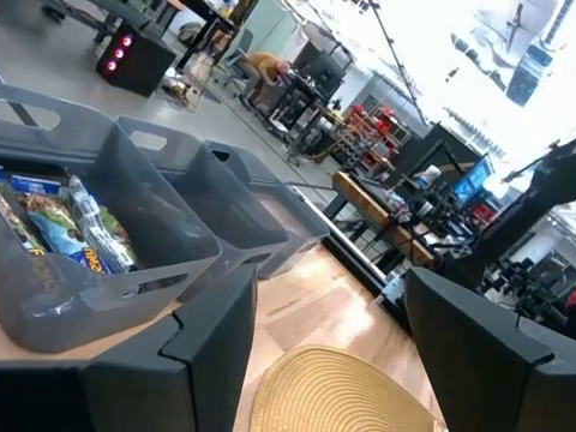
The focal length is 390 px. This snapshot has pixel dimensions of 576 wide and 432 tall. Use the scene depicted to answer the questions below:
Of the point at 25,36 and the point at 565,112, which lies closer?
the point at 25,36

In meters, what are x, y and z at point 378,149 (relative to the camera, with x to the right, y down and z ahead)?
(1.015, -0.743, 4.312)

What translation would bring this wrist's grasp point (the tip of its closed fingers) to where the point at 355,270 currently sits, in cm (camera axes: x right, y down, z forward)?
(12.3, 9.0, 67.1)

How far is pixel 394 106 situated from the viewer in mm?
4445

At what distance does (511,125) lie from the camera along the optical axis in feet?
13.787

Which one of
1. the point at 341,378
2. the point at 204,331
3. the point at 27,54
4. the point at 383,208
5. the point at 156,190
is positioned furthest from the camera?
the point at 27,54

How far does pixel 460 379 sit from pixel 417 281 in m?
0.027

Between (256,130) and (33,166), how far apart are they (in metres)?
4.310

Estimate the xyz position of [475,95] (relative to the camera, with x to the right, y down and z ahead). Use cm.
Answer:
(210.9, -135.3, 426.2)

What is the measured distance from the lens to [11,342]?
0.239 m

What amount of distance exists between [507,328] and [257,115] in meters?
4.688

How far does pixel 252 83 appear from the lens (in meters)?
4.490

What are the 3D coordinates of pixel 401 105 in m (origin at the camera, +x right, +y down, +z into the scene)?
(1.310, -1.279, 4.430)

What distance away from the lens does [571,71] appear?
3.639 metres

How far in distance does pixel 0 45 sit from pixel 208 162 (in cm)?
285.6

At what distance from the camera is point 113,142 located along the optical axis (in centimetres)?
37.8

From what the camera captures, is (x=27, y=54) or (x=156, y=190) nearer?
(x=156, y=190)

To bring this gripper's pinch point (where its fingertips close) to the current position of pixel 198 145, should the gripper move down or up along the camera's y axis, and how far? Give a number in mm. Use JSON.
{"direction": "up", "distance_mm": 110}

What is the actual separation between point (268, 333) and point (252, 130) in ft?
14.343

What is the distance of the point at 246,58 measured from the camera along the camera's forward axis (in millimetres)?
4406

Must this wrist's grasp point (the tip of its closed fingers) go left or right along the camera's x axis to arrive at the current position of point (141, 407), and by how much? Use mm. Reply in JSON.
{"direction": "left", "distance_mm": 32}

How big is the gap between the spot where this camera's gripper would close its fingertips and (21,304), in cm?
21.9

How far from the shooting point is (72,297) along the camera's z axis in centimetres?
23.0

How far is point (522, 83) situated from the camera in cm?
397.4

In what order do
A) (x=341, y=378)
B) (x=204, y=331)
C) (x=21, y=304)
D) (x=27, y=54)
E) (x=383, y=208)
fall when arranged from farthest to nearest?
(x=27, y=54) > (x=383, y=208) > (x=341, y=378) > (x=21, y=304) > (x=204, y=331)

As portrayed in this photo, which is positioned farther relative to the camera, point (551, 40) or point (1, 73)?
point (551, 40)

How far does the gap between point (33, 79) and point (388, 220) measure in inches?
90.45
